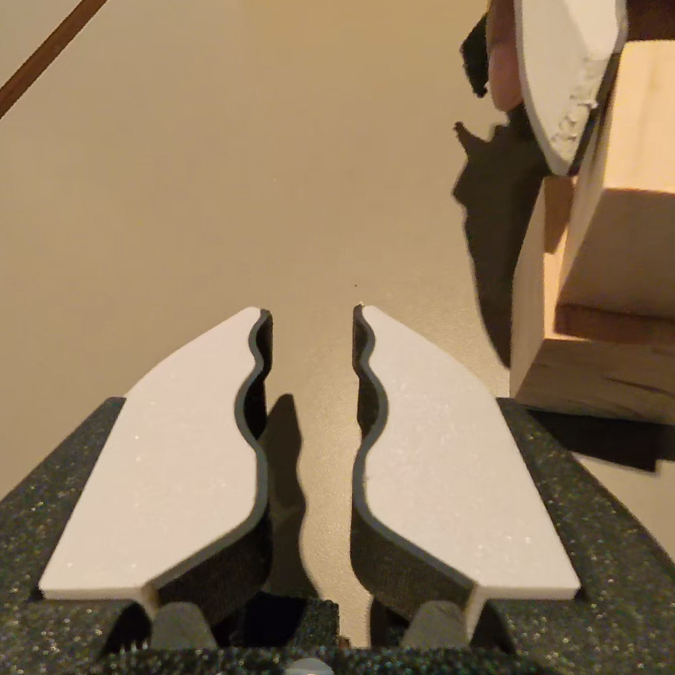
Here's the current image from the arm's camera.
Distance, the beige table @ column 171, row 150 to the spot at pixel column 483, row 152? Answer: 0.148 m
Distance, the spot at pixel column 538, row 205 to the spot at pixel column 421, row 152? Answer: 0.090 m
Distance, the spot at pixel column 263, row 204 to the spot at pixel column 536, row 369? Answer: 0.138 m
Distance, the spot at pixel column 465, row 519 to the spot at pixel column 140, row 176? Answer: 0.227 m
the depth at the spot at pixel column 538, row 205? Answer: 0.144 m
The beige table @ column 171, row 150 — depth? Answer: 0.245 m
